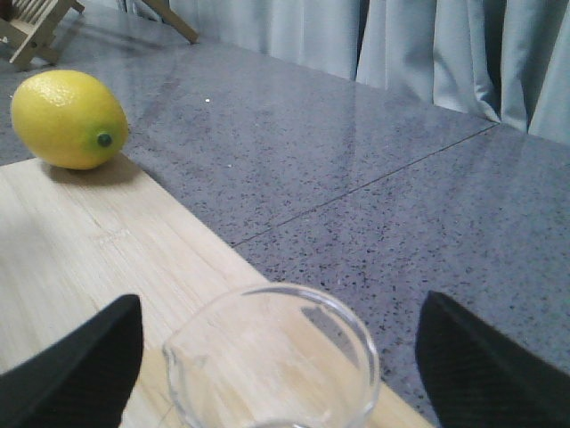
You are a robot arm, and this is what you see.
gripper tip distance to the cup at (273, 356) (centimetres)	6.9
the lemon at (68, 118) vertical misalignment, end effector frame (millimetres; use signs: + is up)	26
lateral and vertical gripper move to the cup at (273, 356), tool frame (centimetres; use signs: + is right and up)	(-0.6, -5.0)
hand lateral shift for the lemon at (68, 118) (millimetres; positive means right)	-133
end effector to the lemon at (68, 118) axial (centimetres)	17.4
